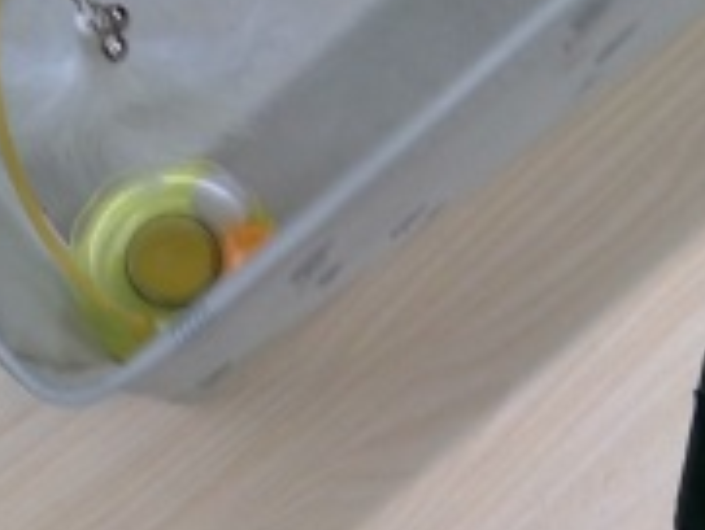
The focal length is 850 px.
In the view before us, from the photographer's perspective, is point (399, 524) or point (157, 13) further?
point (157, 13)

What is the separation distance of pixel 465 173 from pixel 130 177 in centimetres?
15.9

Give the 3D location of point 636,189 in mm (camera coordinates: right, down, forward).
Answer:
(124, -33, 400)

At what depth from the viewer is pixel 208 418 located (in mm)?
377

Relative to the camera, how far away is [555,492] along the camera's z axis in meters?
0.376

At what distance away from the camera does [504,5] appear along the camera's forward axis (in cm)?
40.7

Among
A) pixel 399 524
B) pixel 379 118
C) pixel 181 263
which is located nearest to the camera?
pixel 181 263

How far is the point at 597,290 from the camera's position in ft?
1.285

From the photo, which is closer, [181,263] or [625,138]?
[181,263]

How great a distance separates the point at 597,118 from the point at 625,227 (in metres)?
0.051

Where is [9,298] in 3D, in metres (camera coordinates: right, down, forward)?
(-0.097, 0.009, 0.229)

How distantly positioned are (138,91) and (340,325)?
0.474 feet

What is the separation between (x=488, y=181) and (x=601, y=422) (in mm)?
118

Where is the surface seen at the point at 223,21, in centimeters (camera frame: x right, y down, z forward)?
(-6.1, -11.3, 40.2)

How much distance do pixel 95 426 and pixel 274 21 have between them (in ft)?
0.674

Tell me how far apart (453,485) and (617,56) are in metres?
0.186

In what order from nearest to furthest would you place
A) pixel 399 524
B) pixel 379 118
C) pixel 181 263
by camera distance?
1. pixel 181 263
2. pixel 399 524
3. pixel 379 118

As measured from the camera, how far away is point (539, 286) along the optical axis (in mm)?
391

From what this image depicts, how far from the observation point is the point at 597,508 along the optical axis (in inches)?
14.78

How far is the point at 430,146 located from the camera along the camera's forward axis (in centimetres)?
21.7

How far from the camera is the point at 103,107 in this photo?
15.49 inches

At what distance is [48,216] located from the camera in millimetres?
384

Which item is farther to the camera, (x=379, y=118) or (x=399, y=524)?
(x=379, y=118)
